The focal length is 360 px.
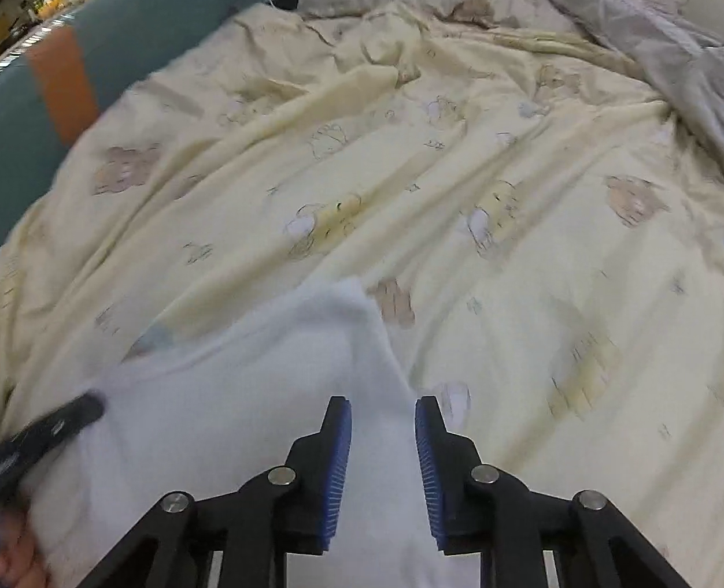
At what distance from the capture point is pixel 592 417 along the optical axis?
0.160 metres

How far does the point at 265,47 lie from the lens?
13.31 inches

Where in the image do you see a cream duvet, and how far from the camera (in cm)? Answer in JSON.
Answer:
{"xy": [496, 189], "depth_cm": 24.4}

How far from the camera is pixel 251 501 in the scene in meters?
0.067

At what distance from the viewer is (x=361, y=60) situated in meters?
0.333

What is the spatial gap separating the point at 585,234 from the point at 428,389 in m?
0.164

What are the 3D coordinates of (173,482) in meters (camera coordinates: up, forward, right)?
(-0.100, 0.155, -0.105)

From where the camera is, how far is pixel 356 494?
155 mm

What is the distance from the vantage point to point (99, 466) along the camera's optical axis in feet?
0.504

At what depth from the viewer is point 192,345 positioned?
7.58 inches

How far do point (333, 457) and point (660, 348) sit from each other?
221 millimetres

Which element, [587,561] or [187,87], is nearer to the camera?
[587,561]

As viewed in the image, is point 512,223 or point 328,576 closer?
point 328,576

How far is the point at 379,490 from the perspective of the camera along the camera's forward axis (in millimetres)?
155

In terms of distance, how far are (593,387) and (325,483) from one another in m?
0.168

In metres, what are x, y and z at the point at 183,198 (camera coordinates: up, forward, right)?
(0.079, 0.258, -0.145)

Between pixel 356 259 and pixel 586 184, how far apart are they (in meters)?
0.205

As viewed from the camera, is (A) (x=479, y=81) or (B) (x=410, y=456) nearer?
(B) (x=410, y=456)
